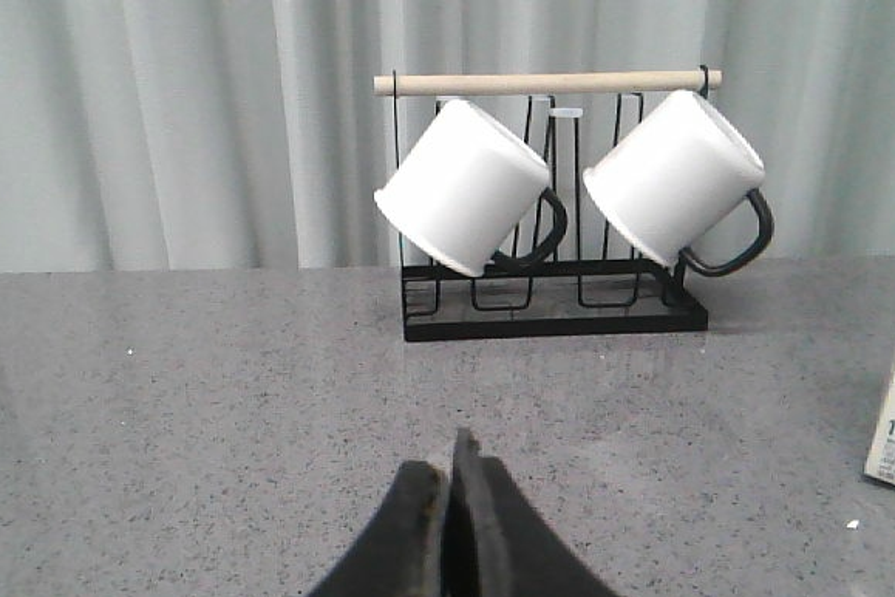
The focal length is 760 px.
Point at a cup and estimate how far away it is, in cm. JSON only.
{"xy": [470, 178], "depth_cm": 47.8}
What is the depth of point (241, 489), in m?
0.397
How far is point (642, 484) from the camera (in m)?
0.398
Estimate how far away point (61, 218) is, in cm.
69.1
